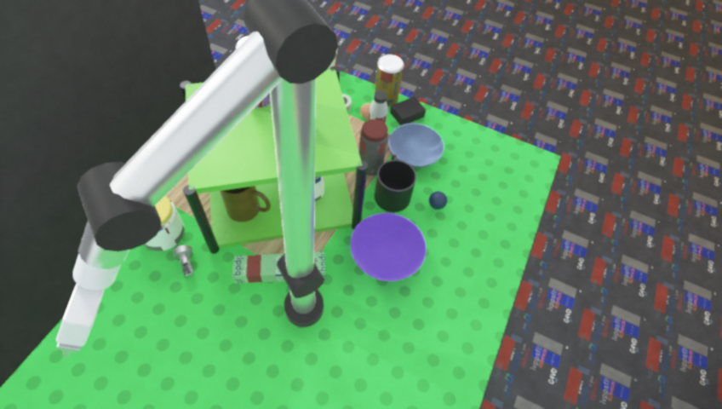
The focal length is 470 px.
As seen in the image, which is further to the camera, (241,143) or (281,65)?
(241,143)

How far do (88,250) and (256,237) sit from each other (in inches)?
21.28

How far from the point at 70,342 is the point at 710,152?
246.9 cm

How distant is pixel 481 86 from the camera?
221.9cm

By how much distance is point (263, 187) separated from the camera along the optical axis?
3.509ft

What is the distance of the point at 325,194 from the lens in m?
1.068

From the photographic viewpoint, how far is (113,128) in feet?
4.204

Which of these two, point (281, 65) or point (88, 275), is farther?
point (88, 275)

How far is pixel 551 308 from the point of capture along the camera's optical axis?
5.316 ft

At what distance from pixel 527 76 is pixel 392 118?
1.333m

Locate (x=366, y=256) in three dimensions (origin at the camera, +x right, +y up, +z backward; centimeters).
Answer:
(1.2, -11.2, -100.0)

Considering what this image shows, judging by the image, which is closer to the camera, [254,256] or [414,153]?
[254,256]

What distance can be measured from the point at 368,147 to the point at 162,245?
48.0cm

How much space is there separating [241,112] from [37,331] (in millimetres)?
1302

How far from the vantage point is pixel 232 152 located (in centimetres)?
86.0

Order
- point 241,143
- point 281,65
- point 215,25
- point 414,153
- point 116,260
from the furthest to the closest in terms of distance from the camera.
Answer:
point 215,25 > point 414,153 > point 241,143 > point 116,260 > point 281,65

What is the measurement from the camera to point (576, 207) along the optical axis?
1.865 m

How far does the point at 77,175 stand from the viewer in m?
1.235

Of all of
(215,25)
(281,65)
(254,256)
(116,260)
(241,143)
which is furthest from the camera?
(215,25)

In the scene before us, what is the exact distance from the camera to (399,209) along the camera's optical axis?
1065 mm

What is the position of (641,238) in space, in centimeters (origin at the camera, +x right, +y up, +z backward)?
(108.1, -13.0, -180.3)

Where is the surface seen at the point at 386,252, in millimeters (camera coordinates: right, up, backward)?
(56, -104, -1010)

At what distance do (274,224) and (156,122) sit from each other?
67.0 centimetres
